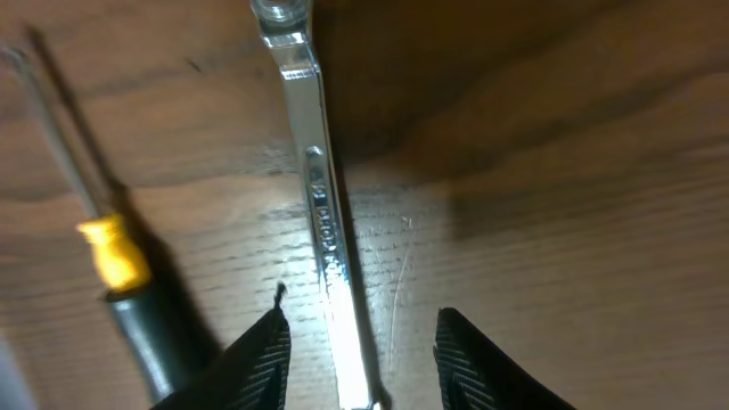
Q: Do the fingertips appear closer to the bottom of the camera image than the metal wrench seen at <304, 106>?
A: Yes.
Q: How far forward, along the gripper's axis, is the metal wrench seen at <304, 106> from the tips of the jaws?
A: 3.3 cm.
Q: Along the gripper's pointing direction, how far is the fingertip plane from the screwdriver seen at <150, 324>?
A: 1.9 cm.
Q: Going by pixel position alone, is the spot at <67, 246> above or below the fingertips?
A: Above.
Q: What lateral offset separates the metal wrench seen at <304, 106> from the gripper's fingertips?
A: Left: 1.6 cm.
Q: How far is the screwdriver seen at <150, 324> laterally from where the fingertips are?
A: Left: 6.7 cm.
